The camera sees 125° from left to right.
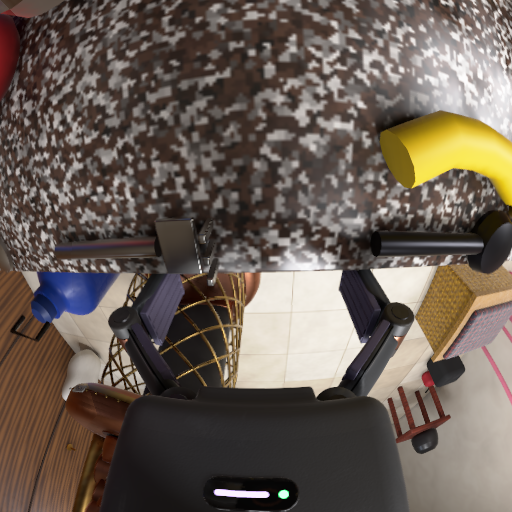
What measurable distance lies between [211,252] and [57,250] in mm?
96

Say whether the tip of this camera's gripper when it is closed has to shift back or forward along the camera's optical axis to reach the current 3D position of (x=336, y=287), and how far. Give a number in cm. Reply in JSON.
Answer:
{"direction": "forward", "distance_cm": 112.5}

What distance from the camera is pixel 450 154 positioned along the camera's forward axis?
2.25 inches

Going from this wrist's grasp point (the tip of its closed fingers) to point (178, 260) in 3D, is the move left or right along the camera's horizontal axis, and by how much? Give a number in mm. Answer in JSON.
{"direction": "left", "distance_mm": 38}

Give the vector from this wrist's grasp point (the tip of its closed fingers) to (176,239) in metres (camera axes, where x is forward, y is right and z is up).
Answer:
(-0.039, -0.037, 0.018)

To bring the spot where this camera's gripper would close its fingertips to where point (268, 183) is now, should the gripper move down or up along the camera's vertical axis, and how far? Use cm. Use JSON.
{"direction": "up", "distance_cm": 4.0}

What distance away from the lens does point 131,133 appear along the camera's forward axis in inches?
3.11

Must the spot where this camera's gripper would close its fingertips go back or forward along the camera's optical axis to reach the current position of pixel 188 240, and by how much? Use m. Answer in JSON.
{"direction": "back", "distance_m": 0.039}

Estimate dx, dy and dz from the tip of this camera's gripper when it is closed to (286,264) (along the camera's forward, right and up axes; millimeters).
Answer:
(-24, 12, 7)

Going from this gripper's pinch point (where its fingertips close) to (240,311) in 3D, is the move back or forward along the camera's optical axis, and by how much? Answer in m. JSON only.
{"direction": "forward", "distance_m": 0.725}

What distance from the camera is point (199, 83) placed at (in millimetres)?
70

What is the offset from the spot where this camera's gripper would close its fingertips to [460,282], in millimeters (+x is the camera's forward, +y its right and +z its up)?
(810, 1127, -135)

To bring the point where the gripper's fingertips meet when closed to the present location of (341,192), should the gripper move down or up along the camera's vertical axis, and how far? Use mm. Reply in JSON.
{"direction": "up", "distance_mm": 38}

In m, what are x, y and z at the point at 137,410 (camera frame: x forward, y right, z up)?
(0.045, -0.030, -0.039)

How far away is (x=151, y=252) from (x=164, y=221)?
1.7 centimetres

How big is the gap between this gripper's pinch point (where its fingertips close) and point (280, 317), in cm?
131.8

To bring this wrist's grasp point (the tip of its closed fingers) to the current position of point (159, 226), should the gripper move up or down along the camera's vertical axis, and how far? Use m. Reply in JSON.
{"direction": "up", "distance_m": 0.024}

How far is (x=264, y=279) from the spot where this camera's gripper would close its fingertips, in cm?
111.0

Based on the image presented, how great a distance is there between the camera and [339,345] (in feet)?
5.105
